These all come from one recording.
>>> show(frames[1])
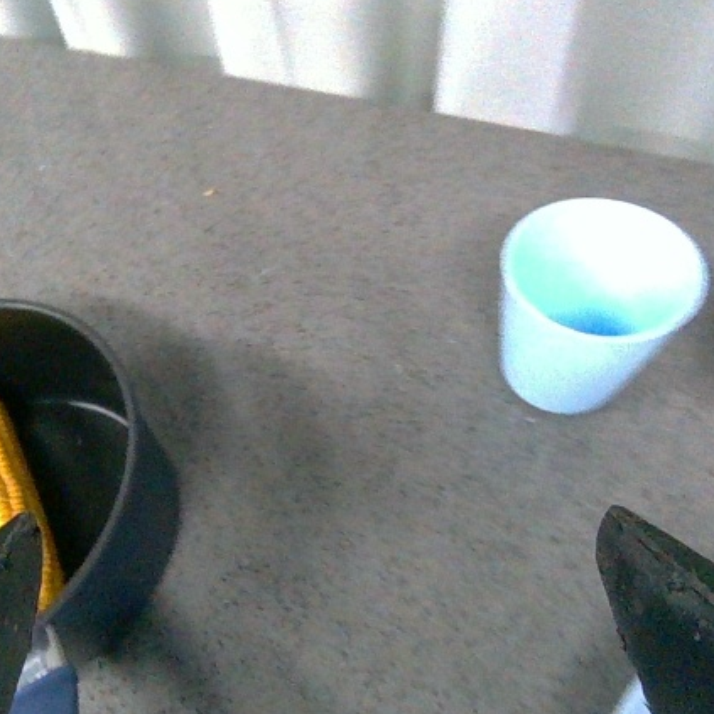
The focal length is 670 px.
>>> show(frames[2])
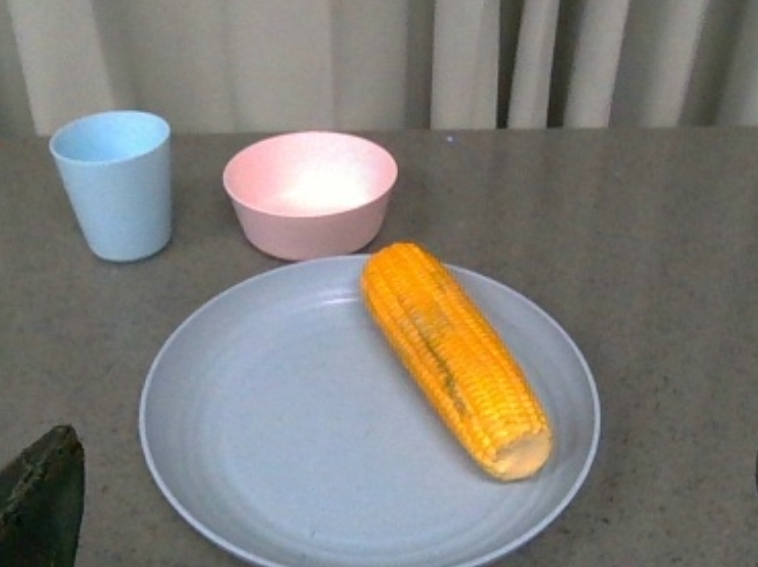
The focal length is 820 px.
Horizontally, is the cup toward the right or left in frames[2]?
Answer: Left
